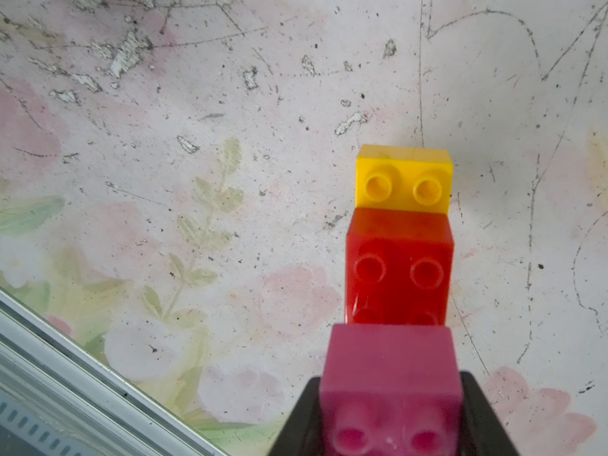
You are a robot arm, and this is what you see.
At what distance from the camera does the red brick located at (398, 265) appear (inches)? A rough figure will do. The depth is 4 inches.
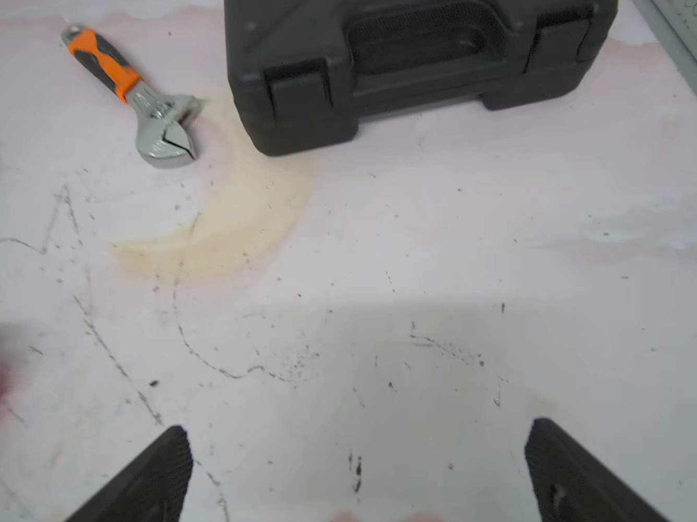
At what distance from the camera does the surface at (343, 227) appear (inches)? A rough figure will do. The depth is 8 inches.
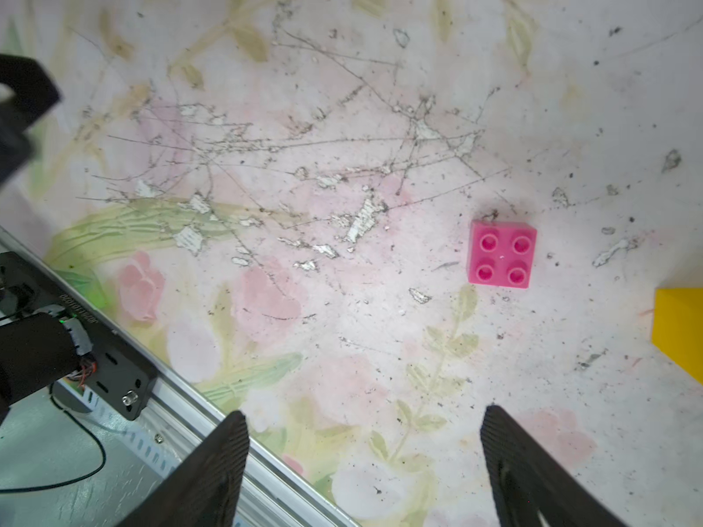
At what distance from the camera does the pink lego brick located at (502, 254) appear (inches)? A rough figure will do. The depth is 6 inches.
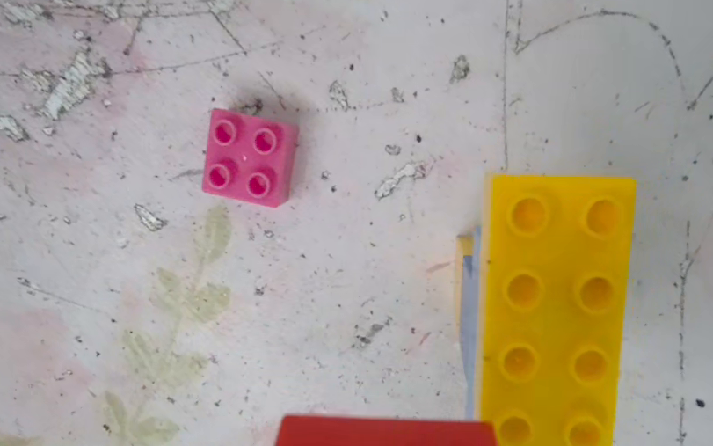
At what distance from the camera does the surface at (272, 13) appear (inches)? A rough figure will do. The depth is 10 inches.
